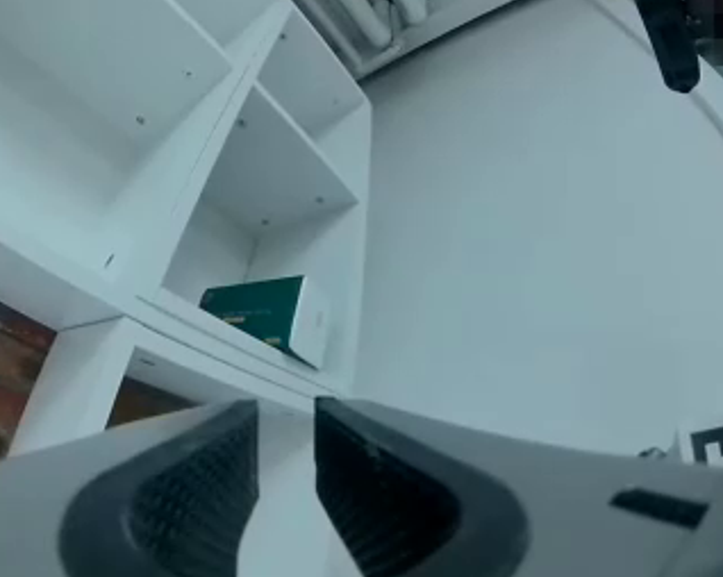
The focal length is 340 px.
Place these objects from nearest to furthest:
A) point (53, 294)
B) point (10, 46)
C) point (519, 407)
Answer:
1. point (53, 294)
2. point (10, 46)
3. point (519, 407)

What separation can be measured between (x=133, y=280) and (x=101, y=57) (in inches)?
14.16

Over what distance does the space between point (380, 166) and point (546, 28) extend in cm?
84.8

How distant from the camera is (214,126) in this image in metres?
0.305

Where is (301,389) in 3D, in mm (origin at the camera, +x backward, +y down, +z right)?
(-366, 111, -62)

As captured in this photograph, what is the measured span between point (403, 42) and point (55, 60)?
121.7cm

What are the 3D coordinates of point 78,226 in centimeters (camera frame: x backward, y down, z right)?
(-36.0, -7.7, -38.1)

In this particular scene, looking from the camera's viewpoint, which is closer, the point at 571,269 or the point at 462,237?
the point at 571,269

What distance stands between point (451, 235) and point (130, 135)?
30.07 inches

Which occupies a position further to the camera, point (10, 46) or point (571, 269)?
point (571, 269)

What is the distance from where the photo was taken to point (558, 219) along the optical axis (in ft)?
2.508

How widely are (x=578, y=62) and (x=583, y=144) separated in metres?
0.377

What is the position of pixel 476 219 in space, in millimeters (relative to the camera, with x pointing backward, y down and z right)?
(-875, -171, 298)

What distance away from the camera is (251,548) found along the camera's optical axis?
0.364m

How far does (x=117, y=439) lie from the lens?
7.2 centimetres

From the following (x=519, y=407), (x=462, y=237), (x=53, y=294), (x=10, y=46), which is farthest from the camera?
(x=462, y=237)

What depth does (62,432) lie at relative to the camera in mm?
182

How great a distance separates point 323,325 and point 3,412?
44.1 cm

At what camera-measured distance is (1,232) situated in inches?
5.57

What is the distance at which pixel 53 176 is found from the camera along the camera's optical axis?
328 mm

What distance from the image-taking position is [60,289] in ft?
0.628

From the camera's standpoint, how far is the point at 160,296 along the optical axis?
0.236m

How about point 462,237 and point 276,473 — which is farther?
point 462,237
